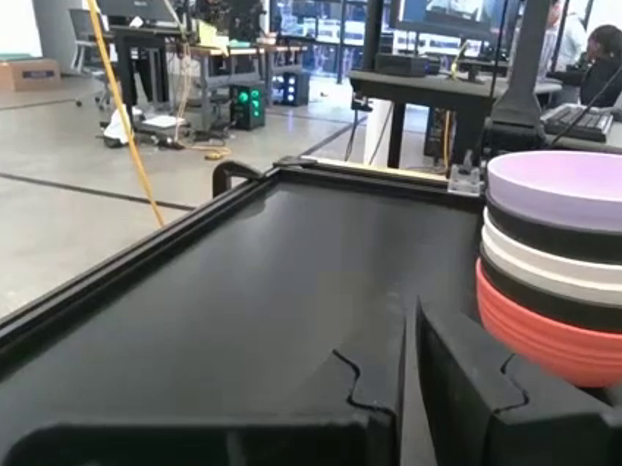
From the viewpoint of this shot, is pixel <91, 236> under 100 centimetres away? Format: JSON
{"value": false}
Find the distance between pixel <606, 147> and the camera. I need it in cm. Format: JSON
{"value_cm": 96.6}
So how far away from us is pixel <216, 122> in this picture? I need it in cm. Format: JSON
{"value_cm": 511.3}
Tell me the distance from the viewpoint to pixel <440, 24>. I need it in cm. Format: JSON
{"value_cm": 127.1}
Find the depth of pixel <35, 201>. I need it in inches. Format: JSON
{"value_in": 122.9}
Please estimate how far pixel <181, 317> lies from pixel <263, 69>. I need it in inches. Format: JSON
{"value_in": 214.1}
